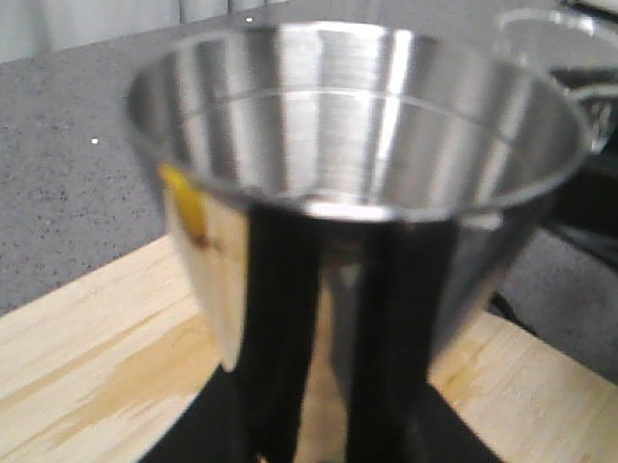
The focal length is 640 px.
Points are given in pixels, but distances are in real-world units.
distance between the spot at pixel <592, 106> and the spot at pixel <64, 146>: 15 inches
can see the steel jigger: yes
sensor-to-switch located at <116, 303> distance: not visible
measured depth of the spot at pixel <162, 269>: 14 inches
wooden board visible: yes
